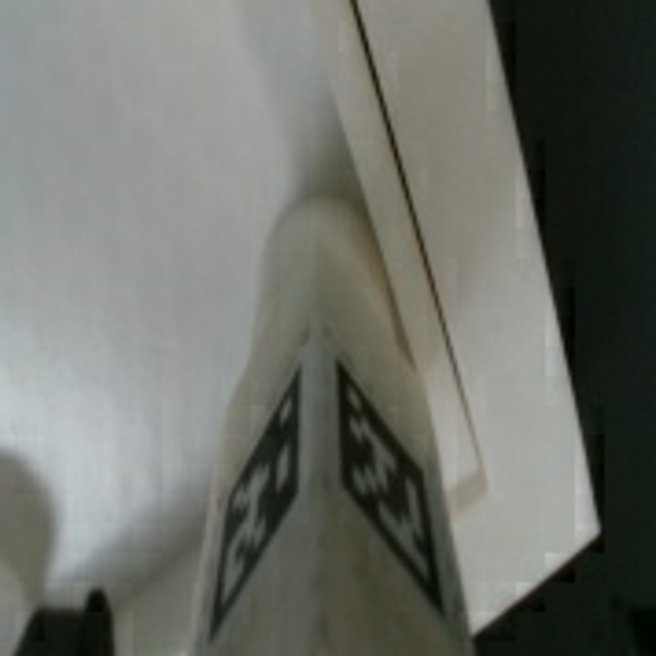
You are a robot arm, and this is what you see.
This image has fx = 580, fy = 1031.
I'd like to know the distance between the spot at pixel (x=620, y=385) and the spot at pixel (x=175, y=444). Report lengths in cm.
About 11.9 cm
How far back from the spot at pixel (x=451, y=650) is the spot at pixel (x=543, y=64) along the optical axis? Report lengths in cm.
About 6.0 cm
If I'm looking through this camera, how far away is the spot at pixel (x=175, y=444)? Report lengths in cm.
About 15.3 cm
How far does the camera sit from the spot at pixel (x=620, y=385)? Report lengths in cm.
About 15.8 cm
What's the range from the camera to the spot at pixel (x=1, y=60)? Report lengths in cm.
About 12.8 cm
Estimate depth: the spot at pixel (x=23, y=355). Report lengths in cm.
About 14.6 cm
